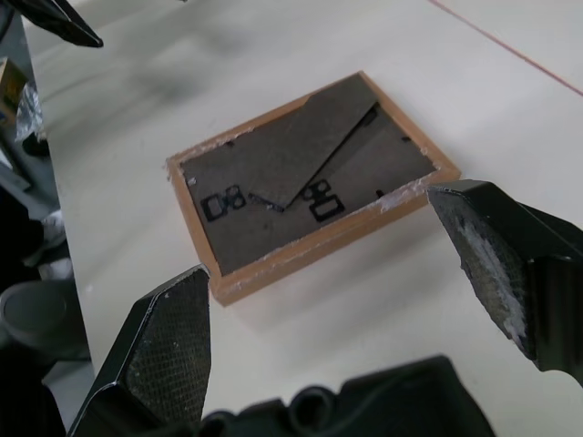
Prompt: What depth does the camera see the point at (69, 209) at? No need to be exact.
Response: Approximately 0.27 m.

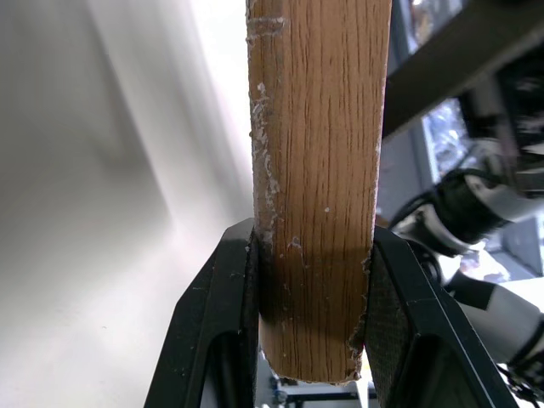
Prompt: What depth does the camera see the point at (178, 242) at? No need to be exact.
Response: Approximately 0.19 m.

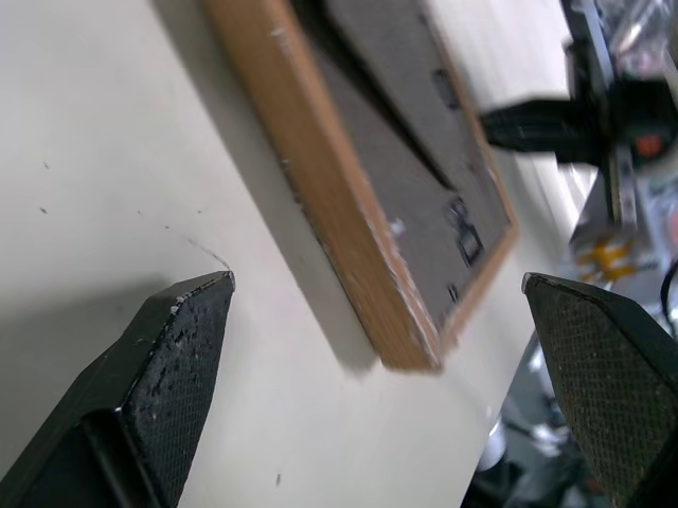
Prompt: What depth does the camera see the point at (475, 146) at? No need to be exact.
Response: Approximately 0.21 m.

